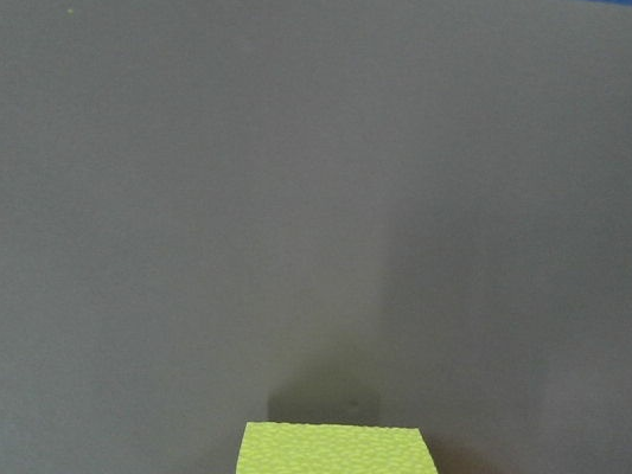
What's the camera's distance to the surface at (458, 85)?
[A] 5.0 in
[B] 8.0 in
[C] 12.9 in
[B] 8.0 in
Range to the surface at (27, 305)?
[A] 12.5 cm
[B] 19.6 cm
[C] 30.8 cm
[B] 19.6 cm
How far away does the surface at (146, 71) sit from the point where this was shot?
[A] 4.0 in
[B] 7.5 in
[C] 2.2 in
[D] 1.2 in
[B] 7.5 in
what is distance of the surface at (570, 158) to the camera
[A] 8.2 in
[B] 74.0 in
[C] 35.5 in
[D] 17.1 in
[A] 8.2 in
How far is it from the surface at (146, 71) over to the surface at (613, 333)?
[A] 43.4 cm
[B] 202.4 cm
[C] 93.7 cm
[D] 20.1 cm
[D] 20.1 cm
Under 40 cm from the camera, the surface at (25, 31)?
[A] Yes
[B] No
[A] Yes
